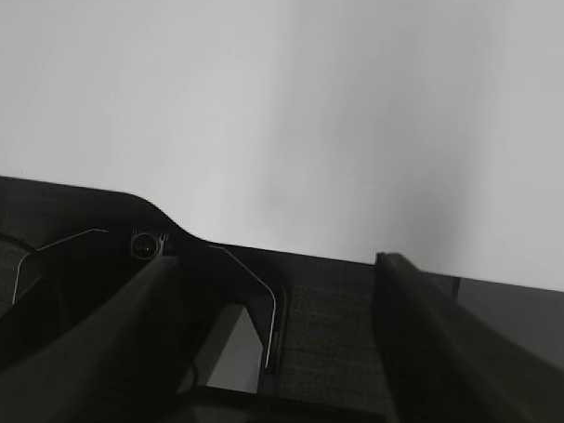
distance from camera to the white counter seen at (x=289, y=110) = 29.3 centimeters
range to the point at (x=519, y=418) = 5.8 centimeters
